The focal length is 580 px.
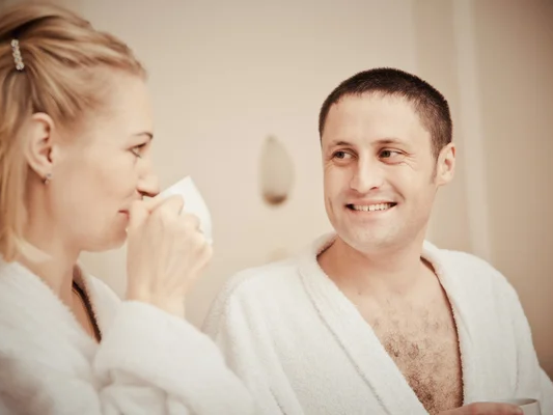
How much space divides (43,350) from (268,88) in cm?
58

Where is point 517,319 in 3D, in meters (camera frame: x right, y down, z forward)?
(0.49, 0.23, 1.17)

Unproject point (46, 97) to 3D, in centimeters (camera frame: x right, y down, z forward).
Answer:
(-33, -16, 82)

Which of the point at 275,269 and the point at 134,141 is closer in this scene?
the point at 134,141

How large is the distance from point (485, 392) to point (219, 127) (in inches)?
27.1

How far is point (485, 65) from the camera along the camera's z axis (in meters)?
1.18

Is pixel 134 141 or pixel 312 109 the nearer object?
pixel 134 141

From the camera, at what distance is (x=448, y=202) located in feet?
3.79

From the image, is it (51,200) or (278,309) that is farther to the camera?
(278,309)

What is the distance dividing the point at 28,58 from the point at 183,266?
37cm

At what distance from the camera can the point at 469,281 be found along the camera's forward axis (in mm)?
1170

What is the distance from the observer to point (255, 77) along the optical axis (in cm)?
106

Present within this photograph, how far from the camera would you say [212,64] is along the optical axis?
104cm

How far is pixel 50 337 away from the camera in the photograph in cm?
81

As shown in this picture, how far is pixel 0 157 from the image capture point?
2.67ft

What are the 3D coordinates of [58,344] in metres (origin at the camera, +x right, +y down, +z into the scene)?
(-0.30, 0.19, 0.81)

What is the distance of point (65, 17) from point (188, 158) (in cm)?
30

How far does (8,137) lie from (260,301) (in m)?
0.50

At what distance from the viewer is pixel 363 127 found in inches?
40.1

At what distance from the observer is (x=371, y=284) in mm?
1094

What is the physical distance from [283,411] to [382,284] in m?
0.30
